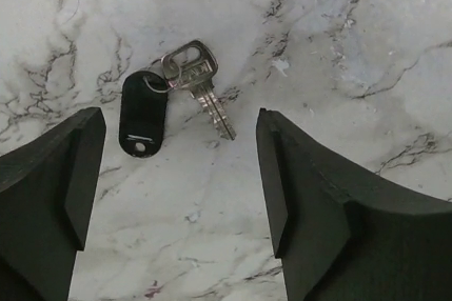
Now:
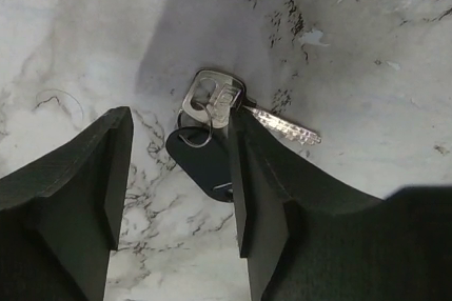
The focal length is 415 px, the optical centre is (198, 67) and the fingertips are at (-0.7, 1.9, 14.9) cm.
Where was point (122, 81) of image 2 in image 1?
[131, 11]
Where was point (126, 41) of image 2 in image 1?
out of view
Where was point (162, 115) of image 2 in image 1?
[138, 56]
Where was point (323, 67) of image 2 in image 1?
[272, 89]
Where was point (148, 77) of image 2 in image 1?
[153, 21]
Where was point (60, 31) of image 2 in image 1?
out of view
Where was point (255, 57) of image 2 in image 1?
[237, 55]
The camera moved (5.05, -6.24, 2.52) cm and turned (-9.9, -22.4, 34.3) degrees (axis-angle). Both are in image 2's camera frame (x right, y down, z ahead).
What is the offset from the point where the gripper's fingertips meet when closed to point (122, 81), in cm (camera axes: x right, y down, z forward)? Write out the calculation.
Same point in image 1: (131, 11)
Lens distortion: small
Corrected for the turn = (131, 11) rotated by (9.9, 22.4, -34.3) degrees = (244, -60)
Shift in y = -60 - 81 = -141 px
Pixels from centre = -60 - 67 = -127 px
Depth = (focal length * move down - pixels from centre * move ahead) / shift = (415 * (-6.24) - (-127) * 2.52) / (-141) = (-2589.6 - (-320.04)) / (-141) = -2269.56 / (-141) = 16.1 cm
Right of the camera = (x - centre x) * depth / focal length = (122 - 198) * 16.1 / 415 = -2.9 cm
Down from the camera = (y - centre y) * depth / focal length = (81 - 67) * 16.1 / 415 = 0.5 cm
Offset = (right, down, depth) - fingertips = (-2.9, 0.5, 16.1) - (-0.7, 1.9, 14.9) = (-2.2, -1.4, 1.2) cm
Between the fingers? no
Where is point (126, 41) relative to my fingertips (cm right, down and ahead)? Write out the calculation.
Same point in image 1: out of view, so can't triangulate
Depth by eye ≈ 15.1 cm
Right of the camera = (x - centre x) * depth / focal length = (126 - 198) * 15.1 / 415 = -2.6 cm
Down from the camera = (y - centre y) * depth / focal length = (41 - 67) * 15.1 / 415 = -0.9 cm
Offset = (right, down, depth) - fingertips = (-2.6, -0.9, 15.1) - (-0.7, 1.9, 14.9) = (-1.9, -2.8, 0.2) cm
Between the fingers? no
